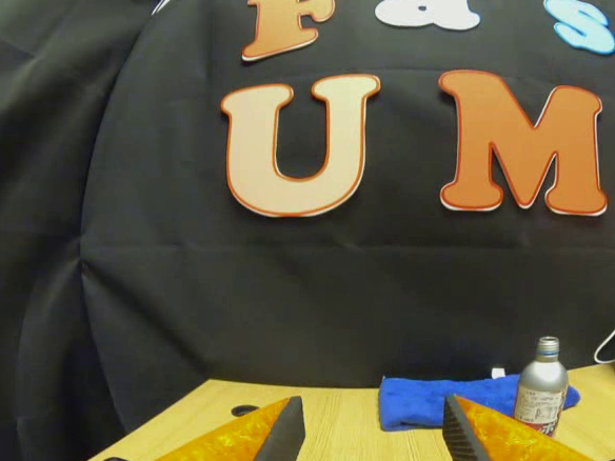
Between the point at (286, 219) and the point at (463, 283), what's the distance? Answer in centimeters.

35.4

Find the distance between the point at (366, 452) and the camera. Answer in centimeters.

36.9

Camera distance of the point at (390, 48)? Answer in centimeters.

60.1

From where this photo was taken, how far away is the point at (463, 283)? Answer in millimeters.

559

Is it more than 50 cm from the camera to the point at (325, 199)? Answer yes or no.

yes

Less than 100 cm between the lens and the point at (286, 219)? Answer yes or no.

yes

